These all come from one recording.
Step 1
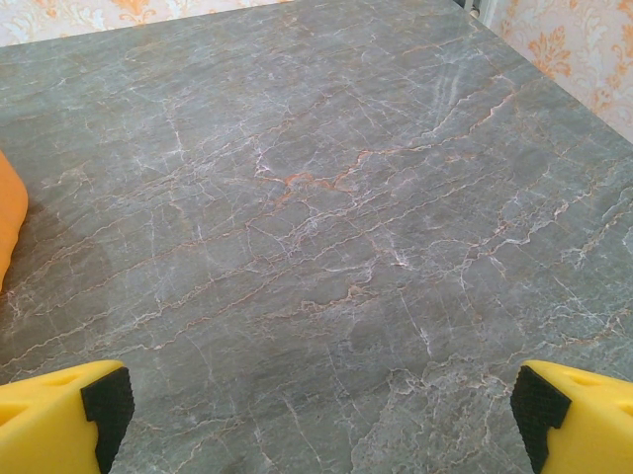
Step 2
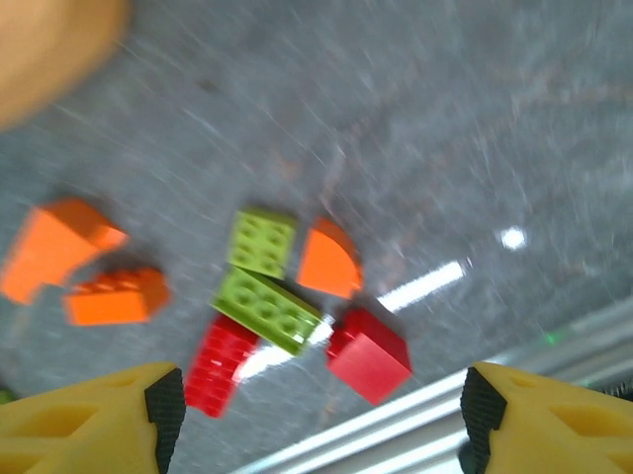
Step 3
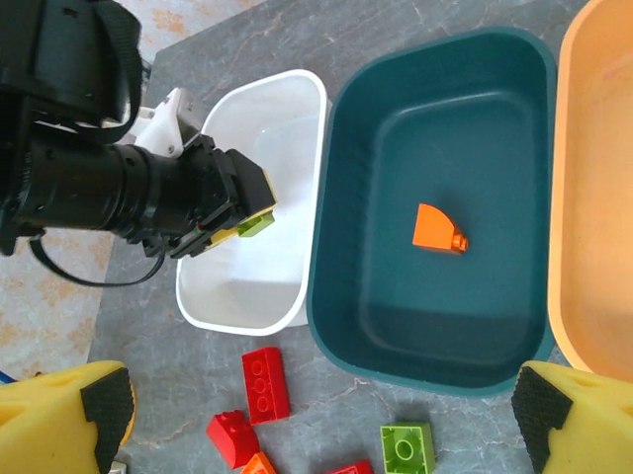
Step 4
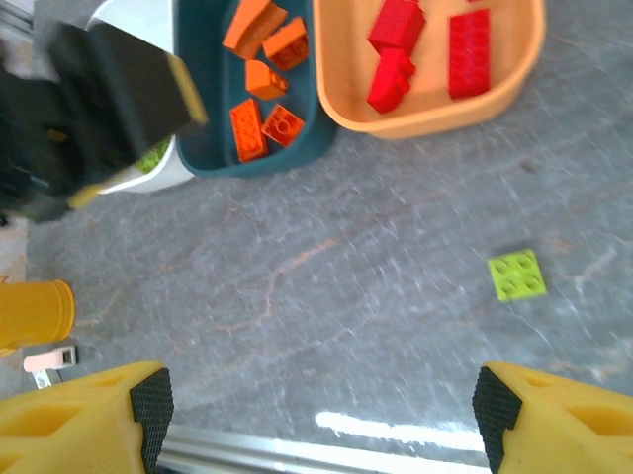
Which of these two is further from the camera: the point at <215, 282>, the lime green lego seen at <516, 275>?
the point at <215, 282>
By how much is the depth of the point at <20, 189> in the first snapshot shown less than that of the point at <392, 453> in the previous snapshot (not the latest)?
2.5 inches
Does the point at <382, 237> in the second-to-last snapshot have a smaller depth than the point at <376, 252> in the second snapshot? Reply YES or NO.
NO
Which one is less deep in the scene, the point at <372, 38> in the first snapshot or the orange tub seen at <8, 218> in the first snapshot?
the orange tub seen at <8, 218> in the first snapshot
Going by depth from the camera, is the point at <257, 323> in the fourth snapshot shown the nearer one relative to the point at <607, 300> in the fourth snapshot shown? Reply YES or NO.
NO
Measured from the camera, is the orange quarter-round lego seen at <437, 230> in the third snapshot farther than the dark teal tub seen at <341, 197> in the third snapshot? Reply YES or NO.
NO
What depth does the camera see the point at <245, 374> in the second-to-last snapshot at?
14.4 inches
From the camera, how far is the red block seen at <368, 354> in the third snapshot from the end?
8.4 inches
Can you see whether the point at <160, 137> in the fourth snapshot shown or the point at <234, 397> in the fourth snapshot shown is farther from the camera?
the point at <234, 397> in the fourth snapshot shown
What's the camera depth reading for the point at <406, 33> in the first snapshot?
13.4 inches
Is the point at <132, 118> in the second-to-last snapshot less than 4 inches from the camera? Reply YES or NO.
NO
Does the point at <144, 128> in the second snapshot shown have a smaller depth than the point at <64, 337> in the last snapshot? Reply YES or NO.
YES
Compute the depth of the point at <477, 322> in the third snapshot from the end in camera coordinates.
9.3 inches
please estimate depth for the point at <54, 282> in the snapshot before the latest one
23.5 inches
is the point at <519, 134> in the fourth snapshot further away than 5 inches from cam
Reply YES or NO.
YES
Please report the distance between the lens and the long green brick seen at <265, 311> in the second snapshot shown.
9.4 inches
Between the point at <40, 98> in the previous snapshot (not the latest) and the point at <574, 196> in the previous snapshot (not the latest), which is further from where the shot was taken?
the point at <574, 196> in the previous snapshot (not the latest)
